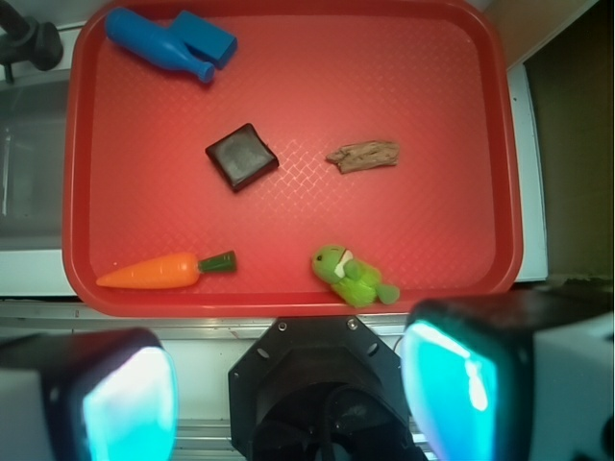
[request] Please report the distance between the lens and the black block. No need to be exact.
[reply] Approximately 11 in
[request] Give the 3D distance separating the green animal at (351, 275) and the tray at (432, 96). No need to be exact.
[reply] Approximately 8 in
[request] If I'm looking through this camera, how far away is the blue bottle? No need to be exact.
[reply] Approximately 11 in
[request] What would you say the width of the brown scrap is? No need to be exact.
[reply] Approximately 1 in
[request] How broad is the black block? No need to be exact.
[reply] Approximately 2 in
